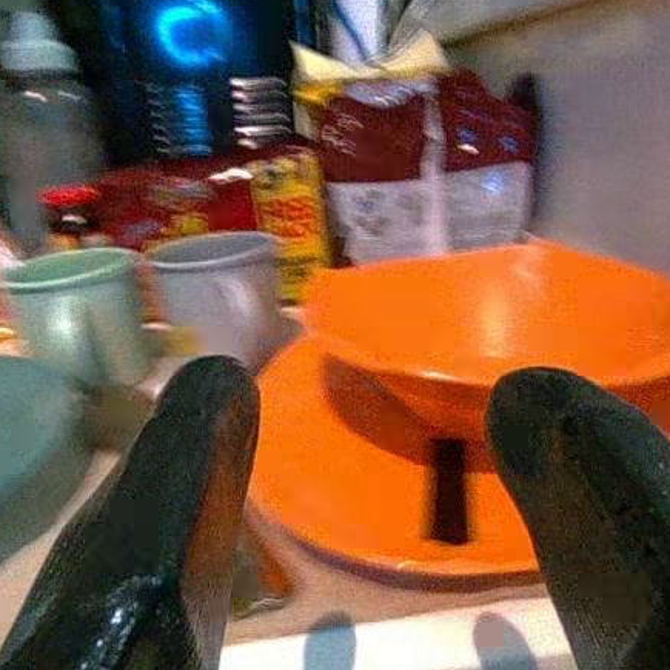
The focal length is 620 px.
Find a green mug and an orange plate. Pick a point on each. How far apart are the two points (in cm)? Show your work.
Green mug: at (77, 313), depth ≈ 34.8 cm
Orange plate: at (347, 490), depth ≈ 25.8 cm
Gap across the image ≈ 16.8 cm
Depth gap = 34.8 − 25.8 = 9.0 cm
Straight-line distance = √(gap across the image² + depth gap²) = √(16.8² + 9.0²) = 19.1 cm
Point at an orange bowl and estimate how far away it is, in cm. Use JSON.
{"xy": [518, 328], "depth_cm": 35.2}
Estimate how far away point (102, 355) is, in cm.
35.3
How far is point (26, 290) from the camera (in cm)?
35.1
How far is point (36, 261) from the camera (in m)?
0.401
